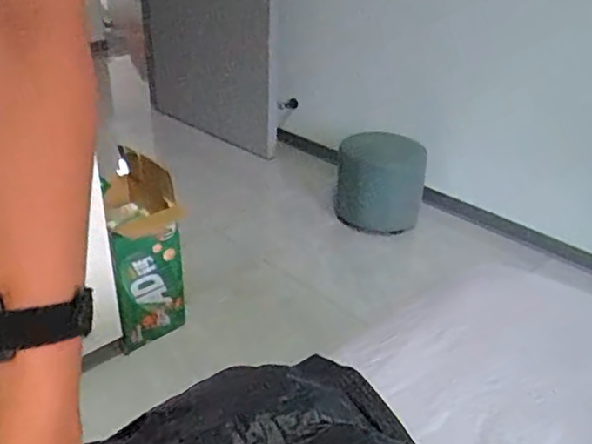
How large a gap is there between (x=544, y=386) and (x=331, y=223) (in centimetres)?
83.5

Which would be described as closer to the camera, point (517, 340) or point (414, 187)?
point (517, 340)

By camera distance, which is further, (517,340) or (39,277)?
(517,340)

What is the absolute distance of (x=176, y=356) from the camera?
4.255ft

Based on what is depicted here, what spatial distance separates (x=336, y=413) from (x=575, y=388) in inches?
38.49

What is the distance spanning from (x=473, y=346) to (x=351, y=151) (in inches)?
29.93

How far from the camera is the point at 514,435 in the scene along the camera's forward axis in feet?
4.276

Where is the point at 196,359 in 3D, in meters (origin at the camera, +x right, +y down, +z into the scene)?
(-0.226, 0.313, 1.299)

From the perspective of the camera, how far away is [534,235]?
1.550m

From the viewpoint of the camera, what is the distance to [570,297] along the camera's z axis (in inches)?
53.02

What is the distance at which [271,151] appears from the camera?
223.6 cm

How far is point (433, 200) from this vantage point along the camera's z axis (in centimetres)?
180.6

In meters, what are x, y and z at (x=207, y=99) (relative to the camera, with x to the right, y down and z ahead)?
(-0.353, -0.491, 2.267)

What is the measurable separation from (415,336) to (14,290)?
1326mm

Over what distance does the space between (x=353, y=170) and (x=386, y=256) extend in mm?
319

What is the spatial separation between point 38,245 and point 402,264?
1.470 metres

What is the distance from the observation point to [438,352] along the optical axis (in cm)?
143.9

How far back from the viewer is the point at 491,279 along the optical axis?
4.881ft

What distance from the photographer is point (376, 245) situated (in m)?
1.738

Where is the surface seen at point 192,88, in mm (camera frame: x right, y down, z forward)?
(-412, -536, 2270)

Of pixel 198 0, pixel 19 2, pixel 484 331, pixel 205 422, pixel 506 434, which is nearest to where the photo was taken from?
pixel 19 2

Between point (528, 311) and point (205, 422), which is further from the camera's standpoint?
point (528, 311)

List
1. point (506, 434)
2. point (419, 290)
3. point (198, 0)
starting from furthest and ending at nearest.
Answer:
point (198, 0)
point (419, 290)
point (506, 434)
